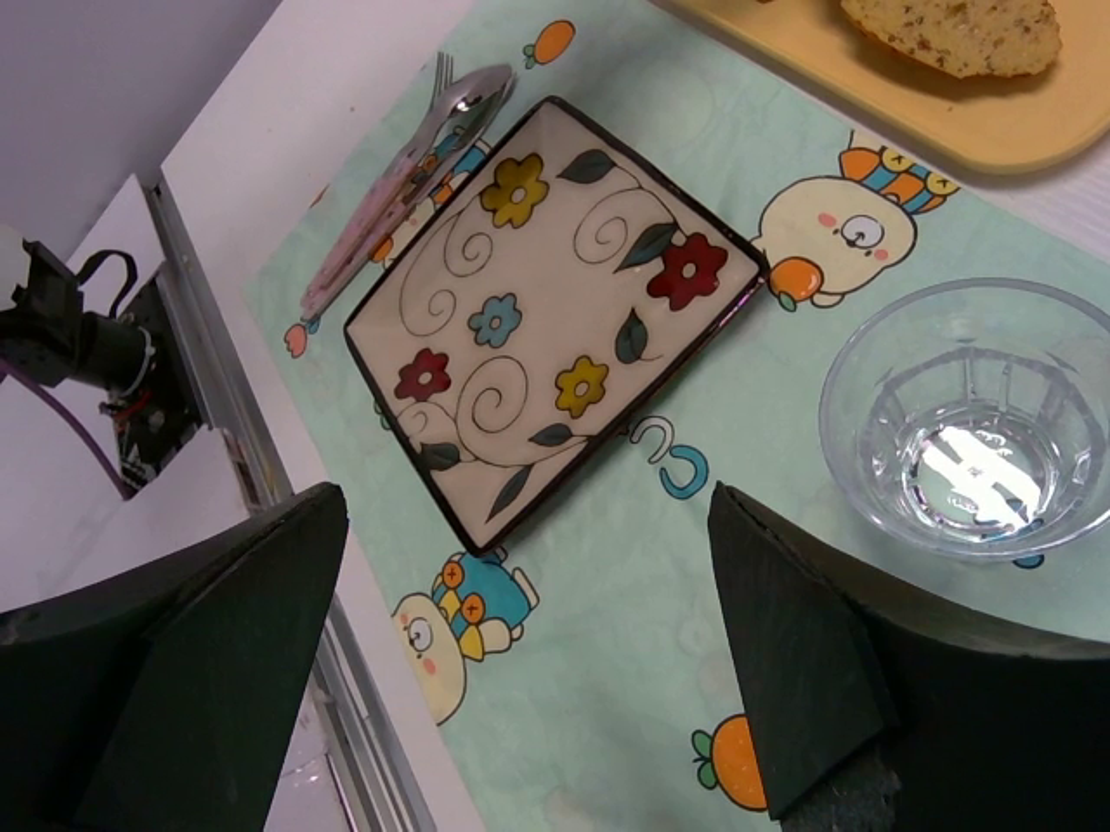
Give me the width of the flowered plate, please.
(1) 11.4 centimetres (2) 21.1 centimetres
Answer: 2
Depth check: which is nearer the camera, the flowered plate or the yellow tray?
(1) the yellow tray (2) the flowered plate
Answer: 1
